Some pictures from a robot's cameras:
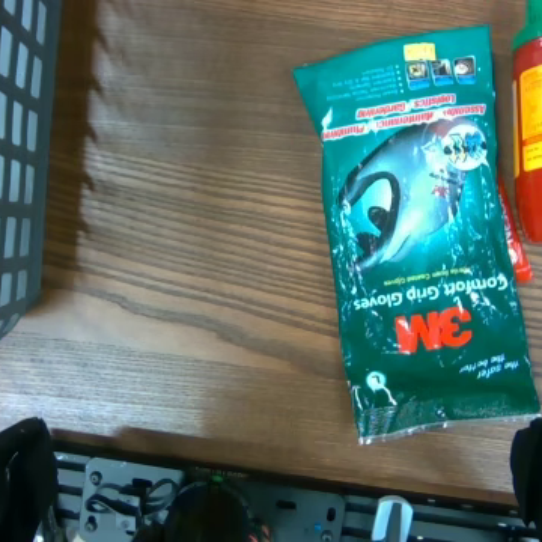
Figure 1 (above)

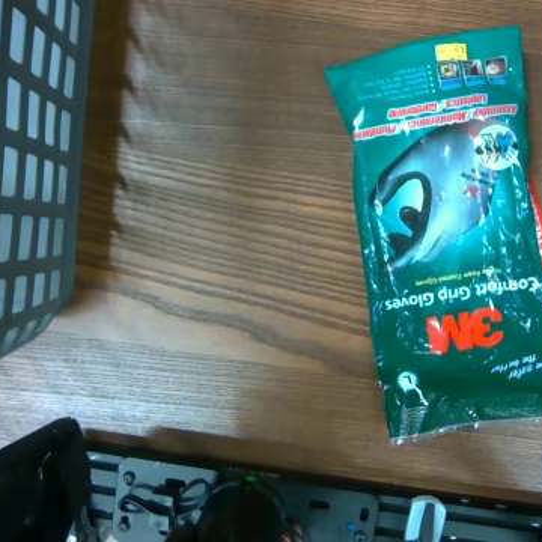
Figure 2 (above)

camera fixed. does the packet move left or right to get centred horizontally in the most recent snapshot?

Left

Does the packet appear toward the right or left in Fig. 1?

Right

